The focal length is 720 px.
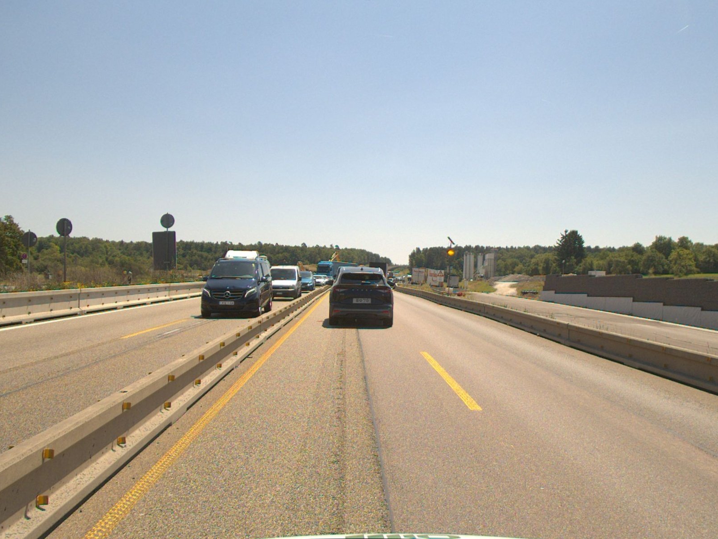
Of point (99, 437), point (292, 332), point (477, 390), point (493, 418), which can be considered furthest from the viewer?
point (292, 332)

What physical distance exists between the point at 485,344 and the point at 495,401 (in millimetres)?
7306

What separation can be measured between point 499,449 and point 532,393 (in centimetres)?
333

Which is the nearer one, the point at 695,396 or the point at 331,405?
the point at 331,405

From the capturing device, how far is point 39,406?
812cm

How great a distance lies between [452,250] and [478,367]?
29850 millimetres

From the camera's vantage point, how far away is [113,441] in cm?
547

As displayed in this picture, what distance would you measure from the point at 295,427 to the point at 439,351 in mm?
7403

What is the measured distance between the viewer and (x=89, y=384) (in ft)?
31.8

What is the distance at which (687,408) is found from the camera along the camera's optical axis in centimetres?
889

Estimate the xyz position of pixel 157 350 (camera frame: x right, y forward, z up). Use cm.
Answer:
(-384, 1385, -147)

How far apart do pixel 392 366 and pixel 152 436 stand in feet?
19.4

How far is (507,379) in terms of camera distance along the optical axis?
1068 centimetres

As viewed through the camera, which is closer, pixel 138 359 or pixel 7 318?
pixel 138 359

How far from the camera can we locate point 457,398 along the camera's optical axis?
8.78m

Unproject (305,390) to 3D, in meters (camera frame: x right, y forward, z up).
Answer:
(-0.67, 9.17, -1.46)

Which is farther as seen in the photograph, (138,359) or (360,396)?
(138,359)

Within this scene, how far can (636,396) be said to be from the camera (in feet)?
31.3

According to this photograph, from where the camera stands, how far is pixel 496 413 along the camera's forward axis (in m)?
7.95

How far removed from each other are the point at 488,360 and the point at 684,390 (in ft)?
11.7

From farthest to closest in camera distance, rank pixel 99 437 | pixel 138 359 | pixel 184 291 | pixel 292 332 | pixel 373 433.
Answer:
pixel 184 291 → pixel 292 332 → pixel 138 359 → pixel 373 433 → pixel 99 437

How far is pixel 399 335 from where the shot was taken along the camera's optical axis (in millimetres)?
17584

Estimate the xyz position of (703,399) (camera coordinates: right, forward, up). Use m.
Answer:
(4.55, 9.54, -1.64)
